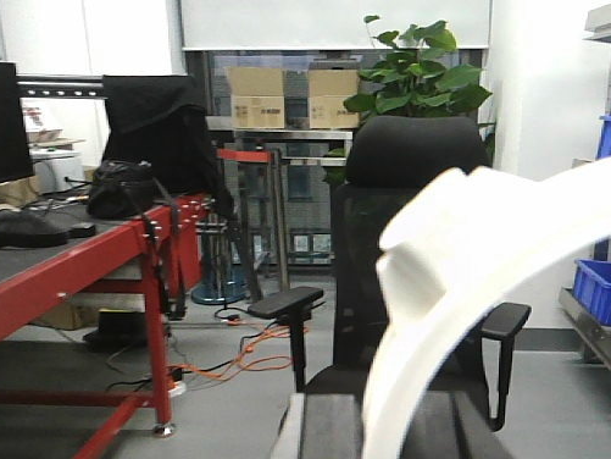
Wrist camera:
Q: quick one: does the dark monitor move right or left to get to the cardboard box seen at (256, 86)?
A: right
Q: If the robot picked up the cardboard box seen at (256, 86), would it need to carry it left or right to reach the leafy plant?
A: right
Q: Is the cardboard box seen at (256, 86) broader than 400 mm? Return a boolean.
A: False
